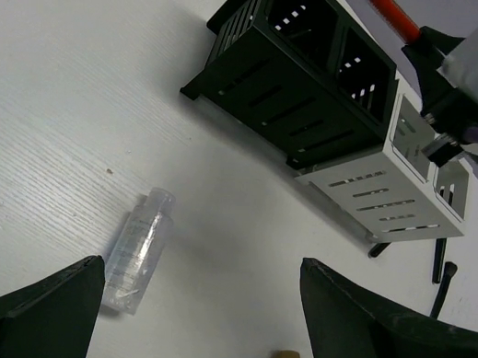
If you kept only the pixel columns with index below width / 2, would the bottle @ (131, 264) still be visible?
=> yes
Which side of the image, left or right, is farther from the bottle @ (131, 264)?
=> right
